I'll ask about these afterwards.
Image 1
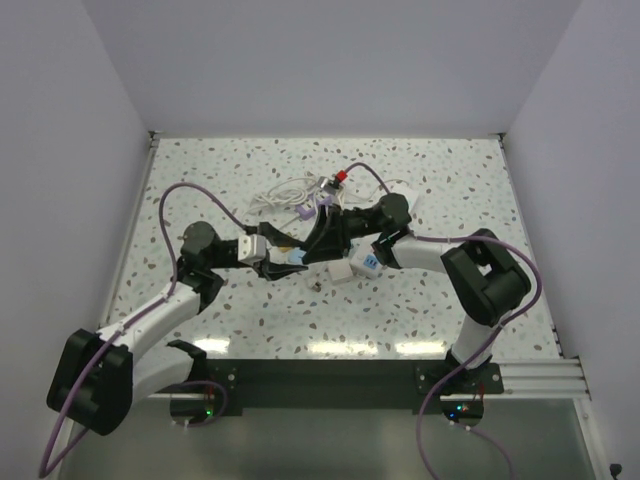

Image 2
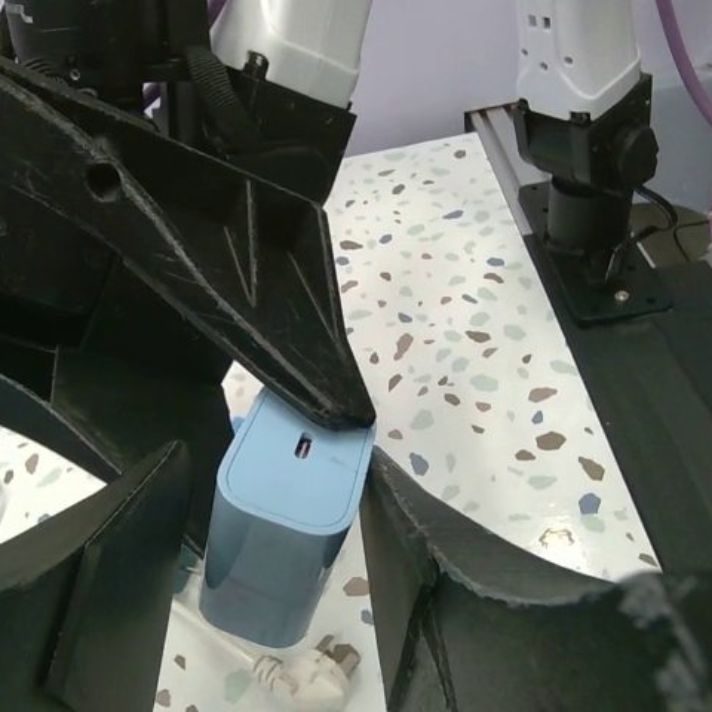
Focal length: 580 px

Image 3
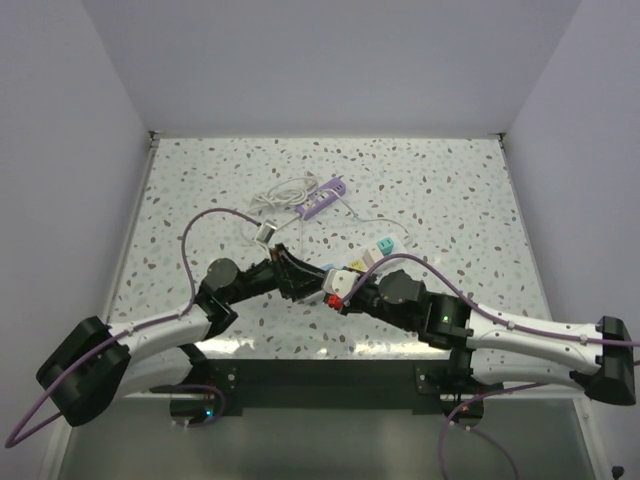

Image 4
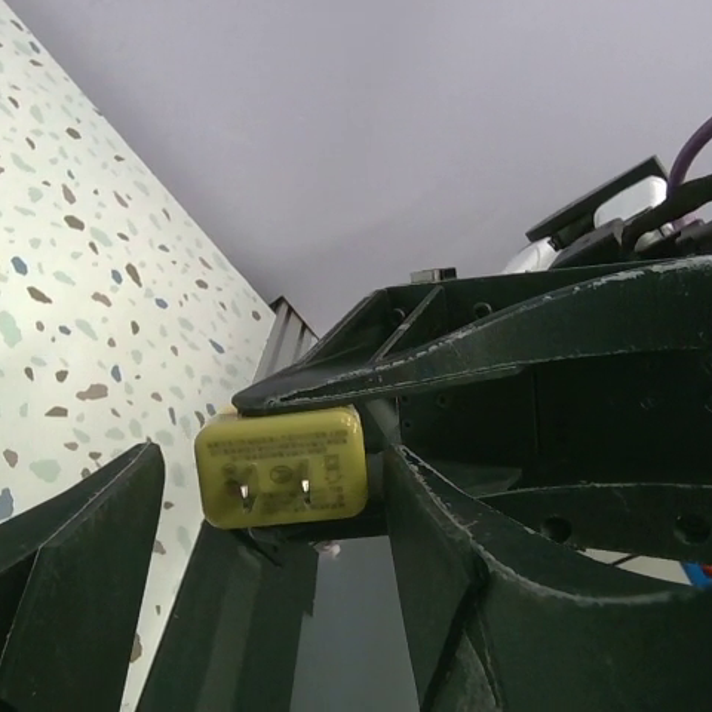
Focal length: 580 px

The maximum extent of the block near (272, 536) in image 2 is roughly 0.05 meters.
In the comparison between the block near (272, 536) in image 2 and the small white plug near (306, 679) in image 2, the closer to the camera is the block.
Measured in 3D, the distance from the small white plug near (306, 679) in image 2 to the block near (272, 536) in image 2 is 0.23 meters.
